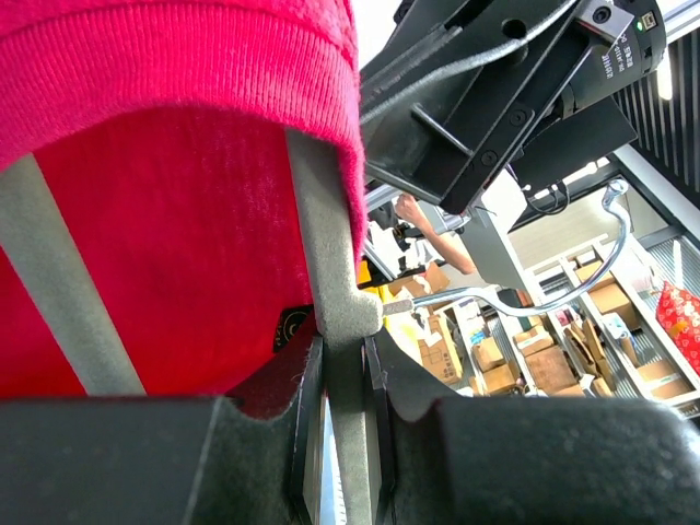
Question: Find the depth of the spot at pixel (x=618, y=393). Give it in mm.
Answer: I'd say 3275 millimeters.

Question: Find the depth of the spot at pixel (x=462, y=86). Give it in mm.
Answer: I'd say 158 millimeters.

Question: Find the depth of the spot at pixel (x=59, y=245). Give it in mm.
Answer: I'd say 98 millimeters.

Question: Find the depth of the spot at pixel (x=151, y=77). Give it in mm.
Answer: I'd say 69 millimeters.

